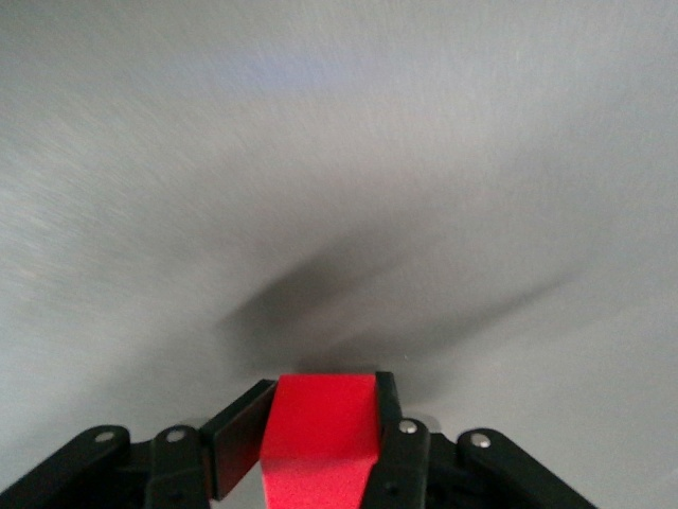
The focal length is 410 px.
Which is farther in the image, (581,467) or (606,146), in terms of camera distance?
(581,467)

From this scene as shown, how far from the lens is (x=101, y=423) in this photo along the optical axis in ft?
0.529

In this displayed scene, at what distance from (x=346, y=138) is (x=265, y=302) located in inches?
2.59

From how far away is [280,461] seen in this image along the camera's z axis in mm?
118

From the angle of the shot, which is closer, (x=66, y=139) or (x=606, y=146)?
(x=66, y=139)

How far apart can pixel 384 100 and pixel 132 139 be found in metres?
0.081

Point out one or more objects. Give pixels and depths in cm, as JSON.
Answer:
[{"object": "red cube", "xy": [317, 436], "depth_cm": 12.3}]

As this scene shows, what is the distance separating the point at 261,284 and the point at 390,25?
9.6 centimetres

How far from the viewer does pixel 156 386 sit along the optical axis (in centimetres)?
15.9

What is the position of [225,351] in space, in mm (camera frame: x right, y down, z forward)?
(-45, 37, 157)

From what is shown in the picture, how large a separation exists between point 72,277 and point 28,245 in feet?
0.054

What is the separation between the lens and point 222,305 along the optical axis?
0.151 m

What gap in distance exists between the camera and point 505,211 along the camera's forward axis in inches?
5.93

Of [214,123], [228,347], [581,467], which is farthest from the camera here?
[581,467]

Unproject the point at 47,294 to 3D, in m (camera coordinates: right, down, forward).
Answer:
(-0.103, 0.013, 0.142)

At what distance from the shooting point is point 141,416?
0.162 m

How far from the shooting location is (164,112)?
127mm

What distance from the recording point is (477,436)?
0.353 ft
